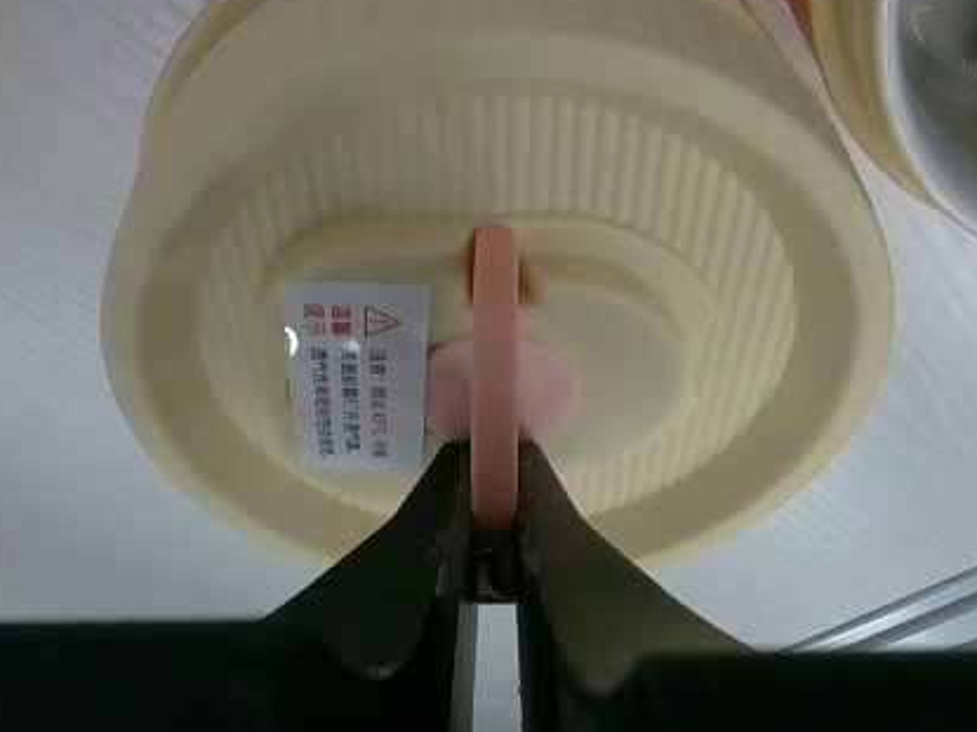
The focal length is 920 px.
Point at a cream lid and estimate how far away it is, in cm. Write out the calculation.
Location: (662, 248)
Edge pixels: (118, 241), (880, 236)
Size in the image = √((880 − 118)² + (241 − 236)²) = 762 px
Real size ≈ 10.3 cm
Distance from the camera = focal length × real size / size in the image = 920 × 10.3 / 762 = 12.4 cm
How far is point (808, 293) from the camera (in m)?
0.133
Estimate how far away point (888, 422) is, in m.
0.255
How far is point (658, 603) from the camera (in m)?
0.082
